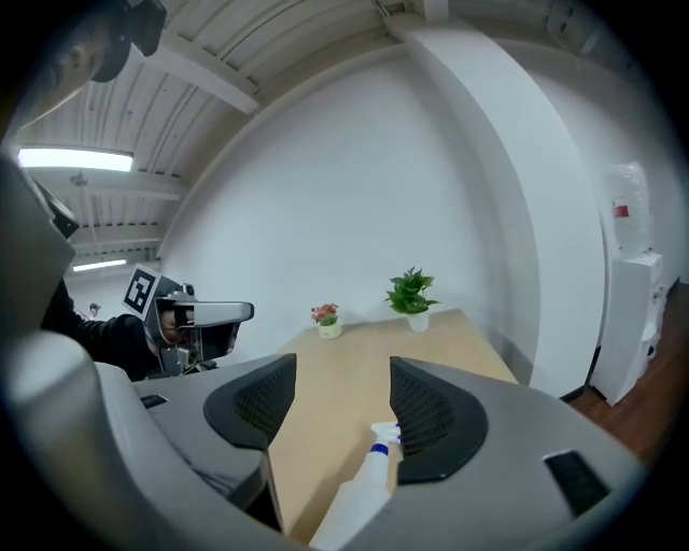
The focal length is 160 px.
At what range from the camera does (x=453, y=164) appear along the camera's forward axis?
0.760 meters

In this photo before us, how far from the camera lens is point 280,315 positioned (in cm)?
136.1

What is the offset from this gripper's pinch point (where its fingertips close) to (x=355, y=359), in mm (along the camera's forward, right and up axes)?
(541, 59, -301)

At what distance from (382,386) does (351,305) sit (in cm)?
67.7

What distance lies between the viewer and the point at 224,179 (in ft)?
4.985

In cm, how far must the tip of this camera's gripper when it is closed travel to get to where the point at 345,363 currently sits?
61.6

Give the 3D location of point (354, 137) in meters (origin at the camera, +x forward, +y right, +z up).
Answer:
(0.963, 0.081, 1.005)

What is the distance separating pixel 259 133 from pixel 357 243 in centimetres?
161.7

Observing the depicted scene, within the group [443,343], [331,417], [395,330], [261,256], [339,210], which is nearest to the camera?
[331,417]

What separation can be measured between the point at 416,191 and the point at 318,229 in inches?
27.67

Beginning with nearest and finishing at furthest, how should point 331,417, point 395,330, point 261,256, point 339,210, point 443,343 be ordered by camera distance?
point 331,417 → point 443,343 → point 395,330 → point 339,210 → point 261,256

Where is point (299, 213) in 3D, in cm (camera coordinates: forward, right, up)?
(118.9, -33.7, 48.7)

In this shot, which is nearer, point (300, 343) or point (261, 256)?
point (300, 343)

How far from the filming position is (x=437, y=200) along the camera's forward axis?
2.742 feet

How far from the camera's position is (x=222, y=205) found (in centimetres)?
155.7

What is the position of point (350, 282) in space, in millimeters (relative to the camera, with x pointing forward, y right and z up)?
(1095, 47, -40)

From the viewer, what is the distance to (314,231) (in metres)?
1.157

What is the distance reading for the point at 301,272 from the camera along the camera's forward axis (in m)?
1.230

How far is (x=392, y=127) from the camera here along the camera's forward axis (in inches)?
33.76

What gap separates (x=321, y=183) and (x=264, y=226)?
639 millimetres

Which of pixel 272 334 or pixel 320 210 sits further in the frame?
pixel 272 334

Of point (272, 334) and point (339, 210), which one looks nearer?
point (339, 210)

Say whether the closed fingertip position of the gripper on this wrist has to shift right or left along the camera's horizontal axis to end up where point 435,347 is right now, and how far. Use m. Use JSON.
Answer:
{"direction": "right", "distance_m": 0.372}

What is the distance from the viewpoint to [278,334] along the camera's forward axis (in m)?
1.398

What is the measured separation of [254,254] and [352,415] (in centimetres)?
148.3

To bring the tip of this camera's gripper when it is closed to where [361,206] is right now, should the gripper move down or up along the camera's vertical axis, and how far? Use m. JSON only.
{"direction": "up", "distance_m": 0.516}

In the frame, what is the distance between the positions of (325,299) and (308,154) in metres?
1.156
